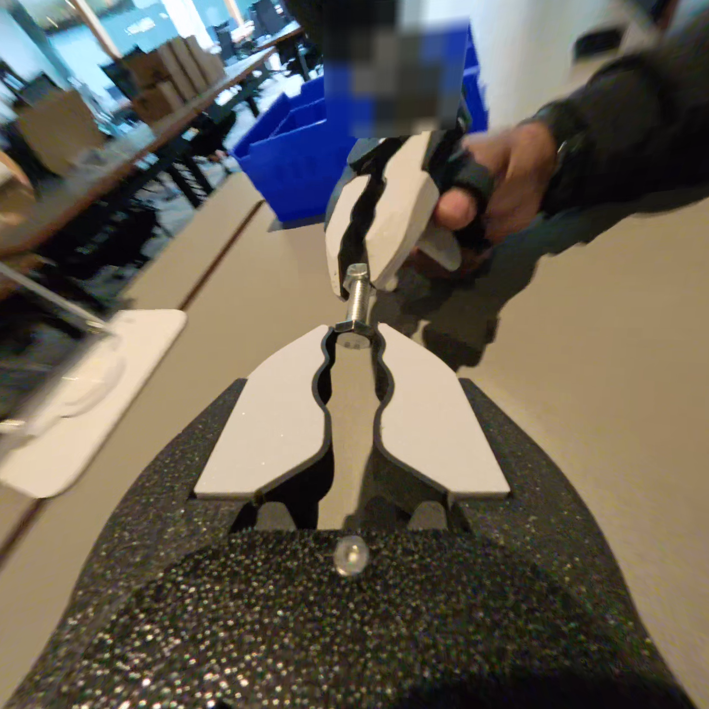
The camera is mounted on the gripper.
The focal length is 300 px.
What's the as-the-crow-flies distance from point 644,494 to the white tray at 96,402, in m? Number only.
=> 0.457
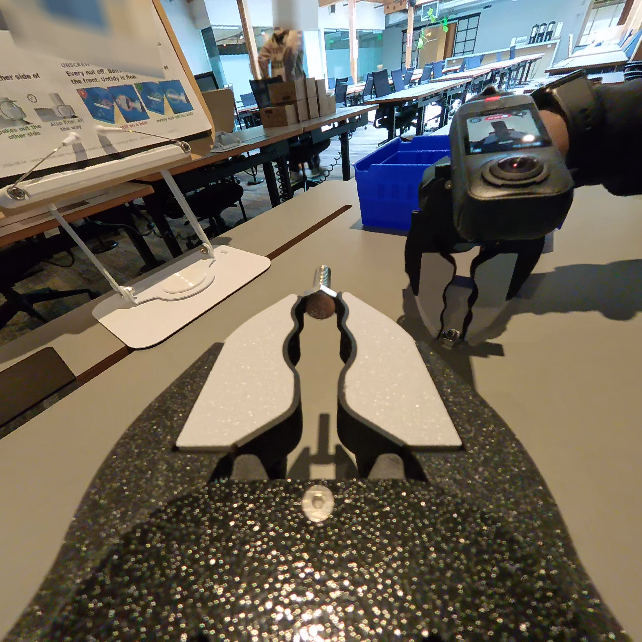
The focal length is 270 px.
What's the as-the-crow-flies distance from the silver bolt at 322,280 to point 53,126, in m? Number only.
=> 0.368
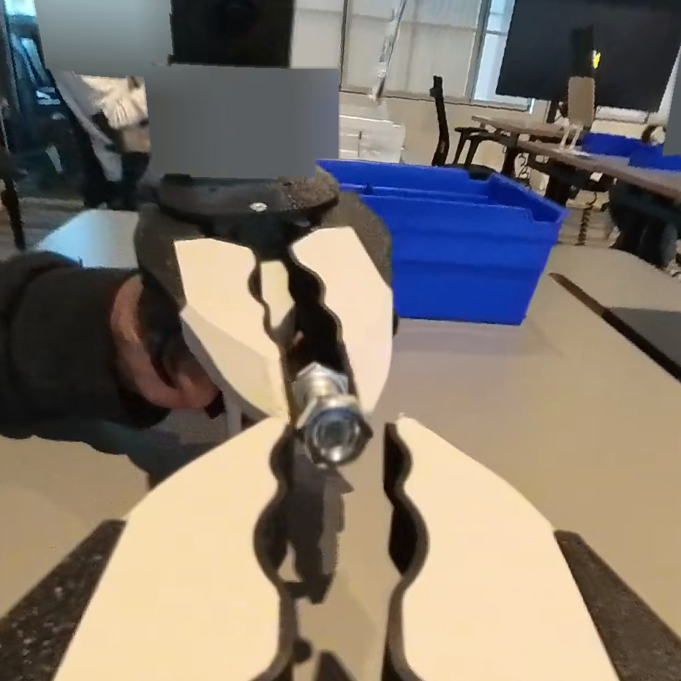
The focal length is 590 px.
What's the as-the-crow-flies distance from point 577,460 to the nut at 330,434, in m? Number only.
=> 0.257
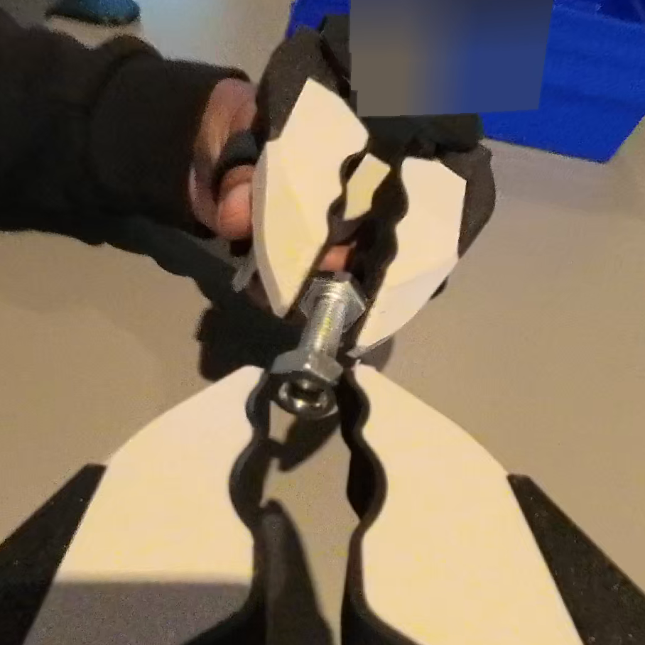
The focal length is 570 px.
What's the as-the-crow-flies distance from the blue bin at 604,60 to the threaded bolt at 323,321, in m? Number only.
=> 0.408
